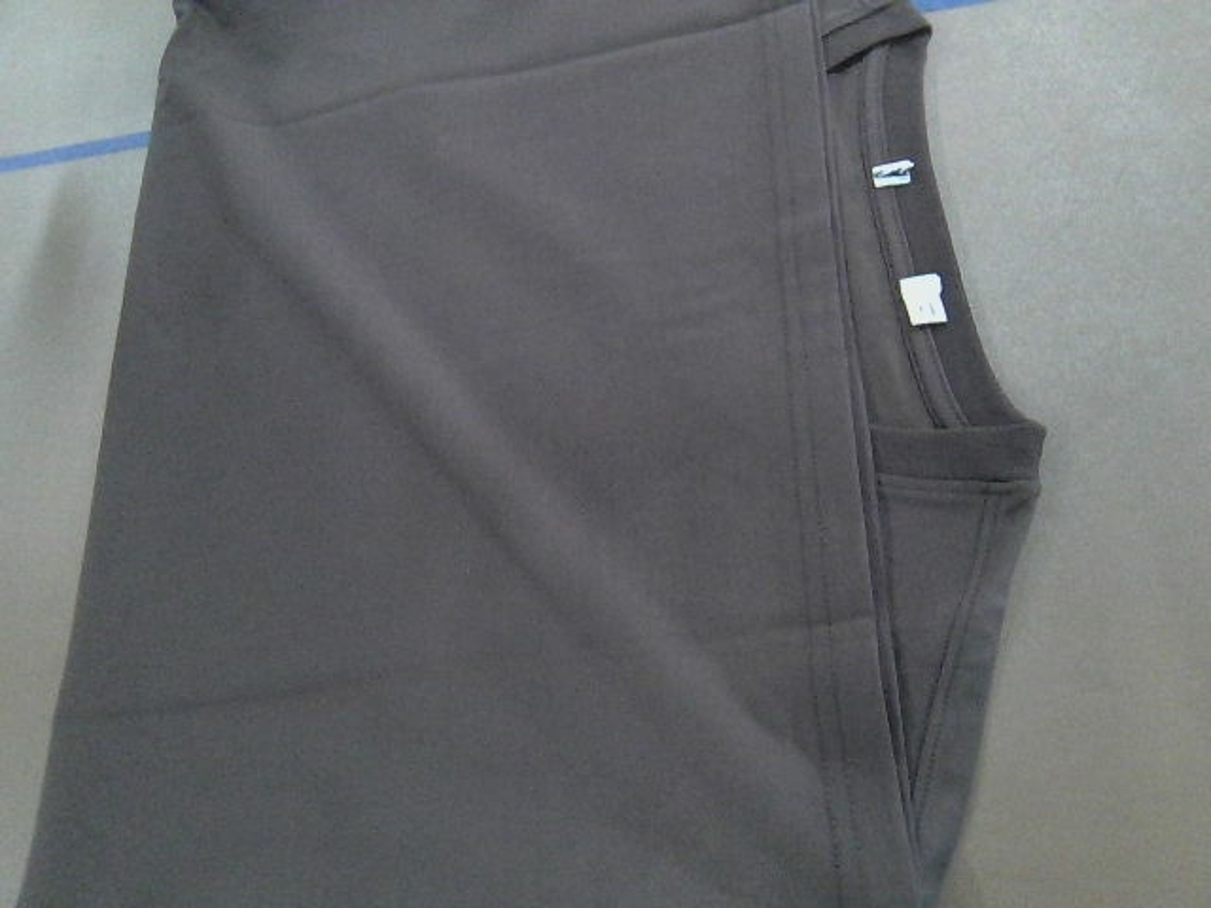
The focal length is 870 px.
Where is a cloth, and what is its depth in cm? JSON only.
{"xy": [557, 524], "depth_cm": 31.6}
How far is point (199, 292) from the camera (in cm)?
40.3
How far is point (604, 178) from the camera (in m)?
0.363
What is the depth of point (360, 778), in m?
0.303
